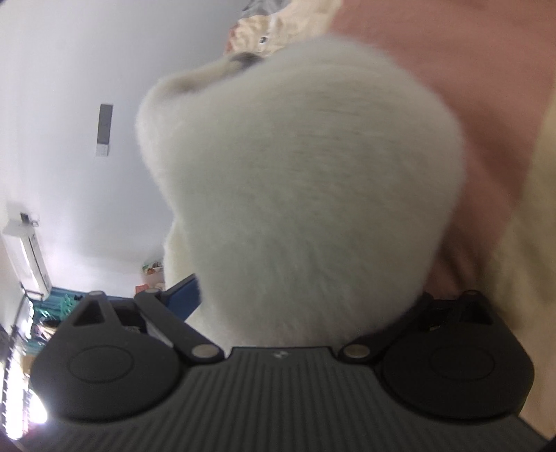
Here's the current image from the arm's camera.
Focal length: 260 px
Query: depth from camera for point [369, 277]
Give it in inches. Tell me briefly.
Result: It's about 2.8 inches away.
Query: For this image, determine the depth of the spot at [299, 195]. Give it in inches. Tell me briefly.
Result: Roughly 2.9 inches.
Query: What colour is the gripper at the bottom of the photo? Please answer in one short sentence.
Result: The gripper is black.
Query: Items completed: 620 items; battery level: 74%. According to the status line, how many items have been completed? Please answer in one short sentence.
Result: A total of 620 items have been completed.
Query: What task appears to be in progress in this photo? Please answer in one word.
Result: Grasping
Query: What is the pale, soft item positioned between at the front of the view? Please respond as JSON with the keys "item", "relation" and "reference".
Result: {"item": "pale soft item", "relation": "between", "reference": "gripper jaws"}
